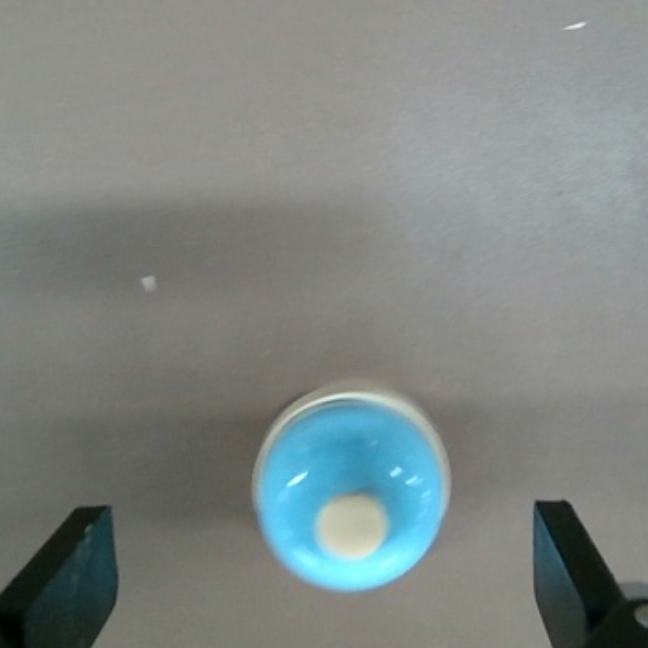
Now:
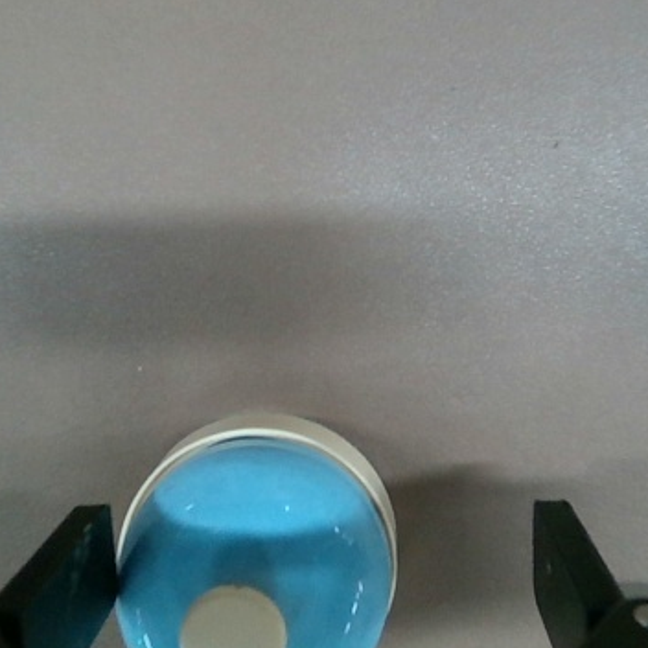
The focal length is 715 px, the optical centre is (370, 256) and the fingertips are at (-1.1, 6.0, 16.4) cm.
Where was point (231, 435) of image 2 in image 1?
[325, 399]
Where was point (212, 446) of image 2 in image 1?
[314, 407]
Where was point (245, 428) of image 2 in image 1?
[335, 394]
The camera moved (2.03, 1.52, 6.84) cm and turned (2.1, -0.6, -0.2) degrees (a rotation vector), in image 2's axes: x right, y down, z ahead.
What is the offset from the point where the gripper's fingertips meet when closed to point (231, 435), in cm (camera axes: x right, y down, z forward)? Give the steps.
Match in image 1: (325, 399)
Lens distortion: small
Without the rotation = (325, 399) rotated by (-2.1, 0.6, 0.2) degrees = (332, 426)
Disparity in x = 332 - 231 = 101 px
Pixels from centre = 332 - 370 = -38 px
Depth = (focal length * move right - pixels from centre * move ahead) / disparity = (715 * 2.03 - (-38) * 6.84) / 101 = (1451.45 - (-259.92)) / 101 = 1711.37 / 101 = 16.9 cm
Right of the camera = (x - centre x) * depth / focal length = (231 - 370) * 16.9 / 715 = -3.3 cm
Down from the camera = (y - centre y) * depth / focal length = (435 - 256) * 16.9 / 715 = 4.2 cm
Offset = (right, down, depth) - fingertips = (-3.3, 4.2, 16.9) - (-1.1, 6.0, 16.4) = (-2.2, -1.8, 0.5) cm
Between the fingers? maybe
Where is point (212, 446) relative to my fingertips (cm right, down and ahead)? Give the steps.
Match in image 1: (314, 407)
Lens distortion: small
Without the rotation = (314, 407) rotated by (-2.1, 0.6, 0.2) degrees = (321, 434)
Disparity in x = 321 - 212 = 109 px
Pixels from centre = 321 - 370 = -49 px
Depth = (focal length * move right - pixels from centre * move ahead) / disparity = (715 * 2.03 - (-49) * 6.84) / 109 = (1451.45 - (-335.16)) / 109 = 1786.61 / 109 = 16.4 cm
Right of the camera = (x - centre x) * depth / focal length = (212 - 370) * 16.4 / 715 = -3.6 cm
Down from the camera = (y - centre y) * depth / focal length = (446 - 256) * 16.4 / 715 = 4.4 cm
Offset = (right, down, depth) - fingertips = (-3.6, 4.4, 16.4) - (-1.1, 6.0, 16.4) = (-2.5, -1.6, 0.0) cm
Between the fingers? maybe
